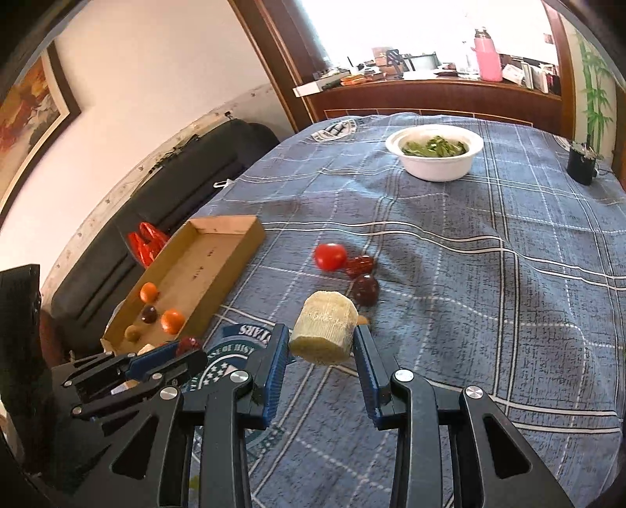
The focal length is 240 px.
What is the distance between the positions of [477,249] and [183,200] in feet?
4.308

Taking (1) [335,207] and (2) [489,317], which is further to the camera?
(1) [335,207]

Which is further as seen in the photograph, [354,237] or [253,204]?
[253,204]

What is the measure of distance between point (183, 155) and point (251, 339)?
1.330m

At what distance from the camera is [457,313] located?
16.9 cm

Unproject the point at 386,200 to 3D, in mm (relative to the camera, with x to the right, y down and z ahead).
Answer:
(87, -89, 295)

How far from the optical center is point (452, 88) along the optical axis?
19.80 inches

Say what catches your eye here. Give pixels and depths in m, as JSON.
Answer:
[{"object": "pale cane chunk", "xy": [326, 333], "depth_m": 0.113}, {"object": "black sofa", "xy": [164, 187], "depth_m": 1.055}]

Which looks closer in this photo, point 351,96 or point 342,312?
point 342,312

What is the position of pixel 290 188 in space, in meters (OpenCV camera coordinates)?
(-0.055, -0.151, 0.434)

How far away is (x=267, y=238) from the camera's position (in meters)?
0.355

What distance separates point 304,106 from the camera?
1315 millimetres

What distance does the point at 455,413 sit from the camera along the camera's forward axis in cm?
6.1

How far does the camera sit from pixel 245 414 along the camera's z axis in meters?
0.064

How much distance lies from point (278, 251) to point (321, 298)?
0.206 m

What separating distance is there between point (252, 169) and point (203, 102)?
45.82 inches

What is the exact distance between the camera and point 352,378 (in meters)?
0.179

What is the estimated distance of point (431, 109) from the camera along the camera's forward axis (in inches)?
24.30
